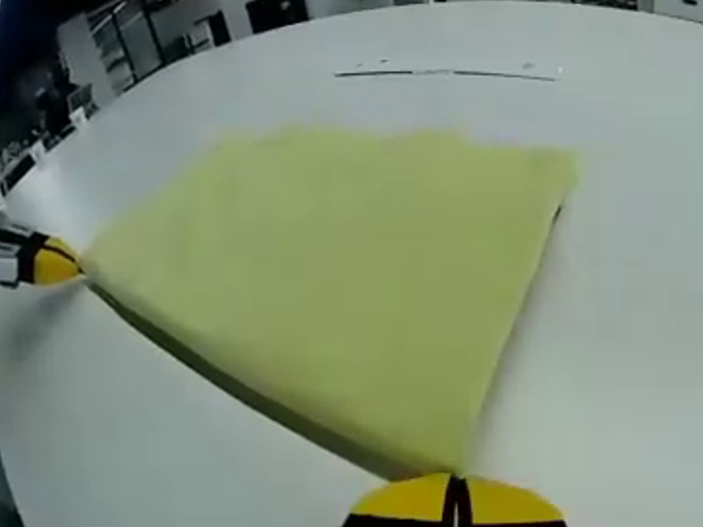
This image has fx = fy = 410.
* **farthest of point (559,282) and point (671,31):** point (671,31)
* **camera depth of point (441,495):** 92 millimeters
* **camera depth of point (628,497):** 95 millimeters
